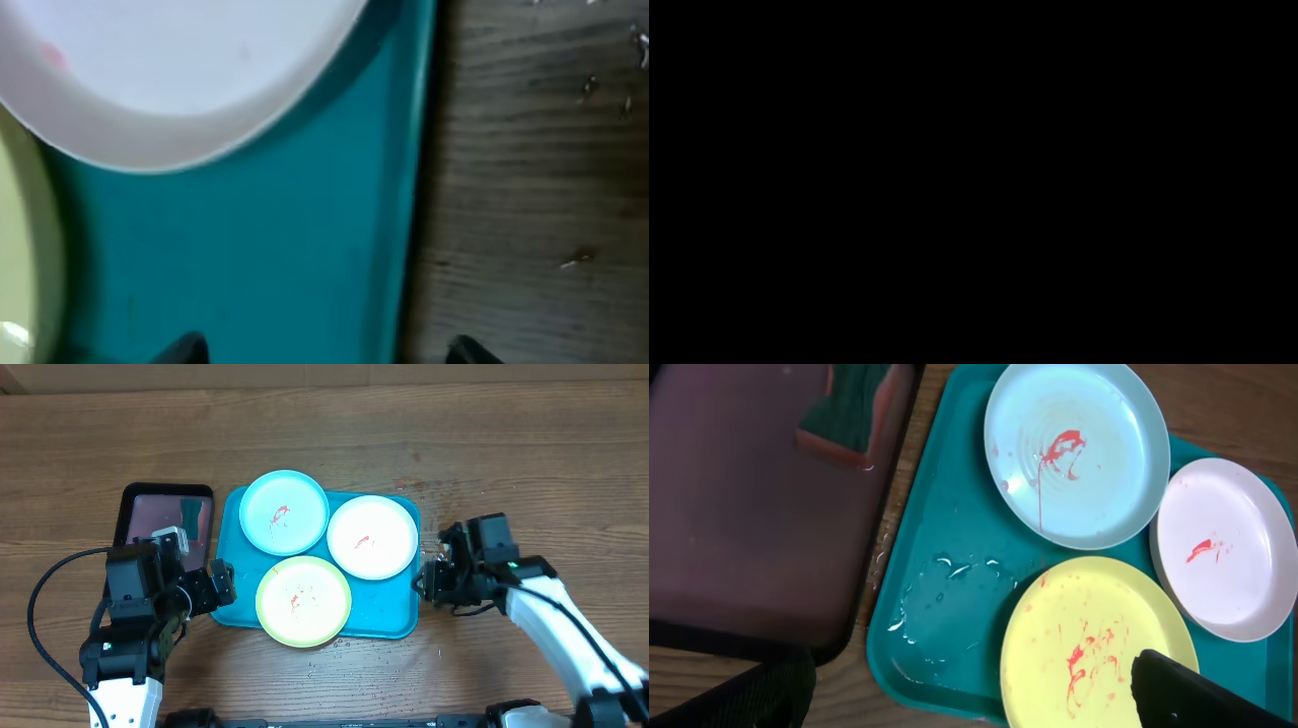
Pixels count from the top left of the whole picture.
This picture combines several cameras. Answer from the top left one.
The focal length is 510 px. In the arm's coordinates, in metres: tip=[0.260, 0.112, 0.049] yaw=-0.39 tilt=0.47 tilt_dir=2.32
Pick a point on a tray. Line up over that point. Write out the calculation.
Tray: at (283, 256)
Going straight down, the gripper lands at: (407, 258)
Offset right in the image ≈ -0.040 m
Offset up in the image ≈ -0.007 m
Image right, in the arm's axes = (cos(yaw), sin(yaw)) = (cos(-0.39), sin(-0.39)) = (0.925, -0.380)
Image up, in the arm's axes = (-sin(yaw), cos(yaw)) = (0.380, 0.925)
Move = offset right × image right + offset up × image up = -0.040 × (0.925, -0.380) + (-0.007) × (0.380, 0.925) = (-0.040, 0.009) m
New position = tip + move = (0.260, 0.112) + (-0.040, 0.009) = (0.220, 0.121) m
Length of the move = √((-0.040)² + 0.009²) = 0.041 m
Already lined up (within 0.02 m)? 0.041 ≥ 0.02, so no
